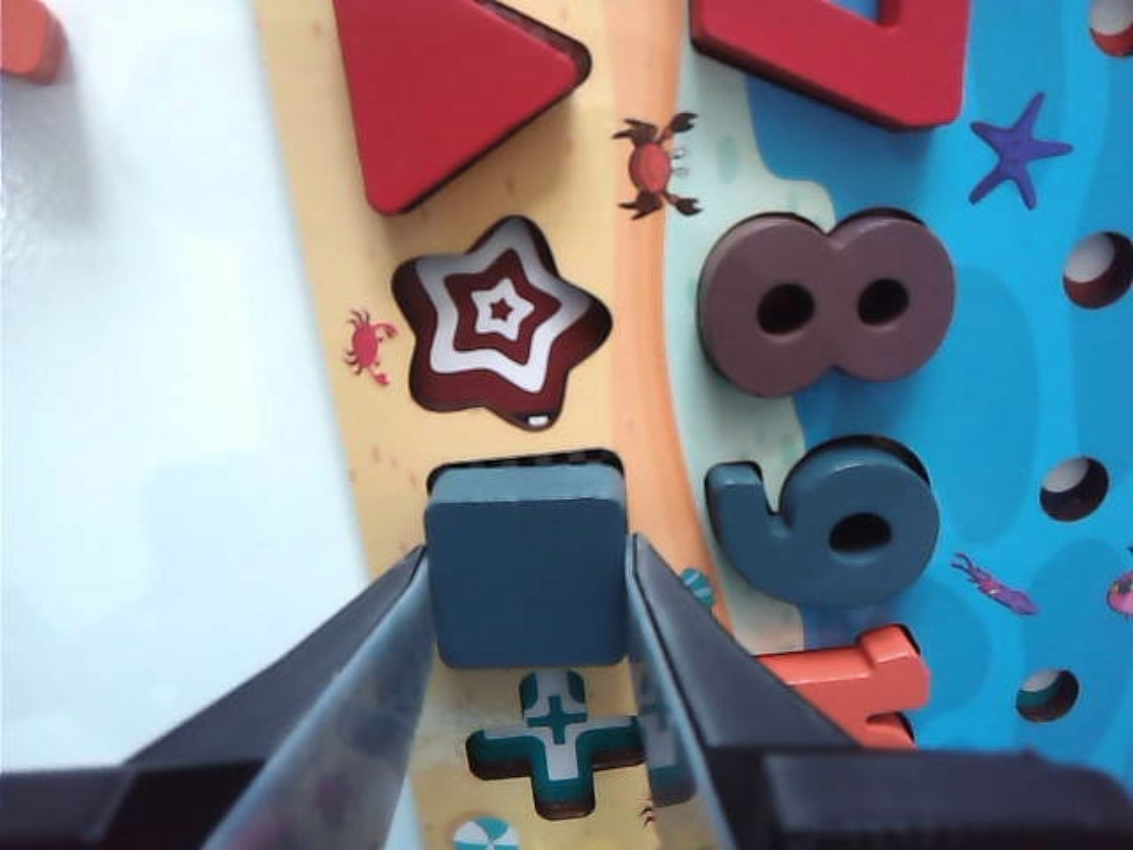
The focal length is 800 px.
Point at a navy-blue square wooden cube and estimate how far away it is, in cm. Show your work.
Pixel: (524, 556)
Opposite edges: (524, 466), (530, 666)
Apparent size = √((530 - 524)² + (666 - 466)²) = 200 px
Physical size ≈ 3.0 cm
Depth = focal length · physical size / apparent size = 800 · 3.0 / 200 = 12.0 cm
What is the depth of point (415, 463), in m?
0.138
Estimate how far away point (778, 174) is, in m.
0.125
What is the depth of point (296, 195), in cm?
12.3
